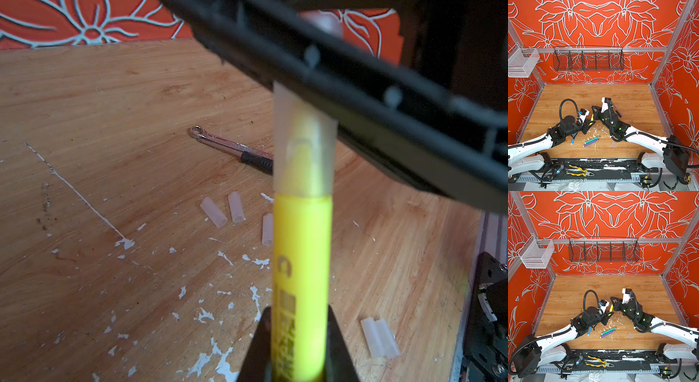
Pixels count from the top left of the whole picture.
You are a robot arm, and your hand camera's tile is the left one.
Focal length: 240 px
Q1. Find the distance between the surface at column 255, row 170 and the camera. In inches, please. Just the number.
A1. 14.9

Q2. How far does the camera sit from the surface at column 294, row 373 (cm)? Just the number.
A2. 6.3

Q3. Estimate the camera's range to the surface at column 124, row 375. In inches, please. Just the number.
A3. 8.7

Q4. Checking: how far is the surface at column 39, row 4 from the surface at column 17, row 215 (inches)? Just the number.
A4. 13.6

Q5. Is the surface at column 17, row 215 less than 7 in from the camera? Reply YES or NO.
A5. NO

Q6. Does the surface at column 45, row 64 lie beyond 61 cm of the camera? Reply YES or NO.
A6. NO

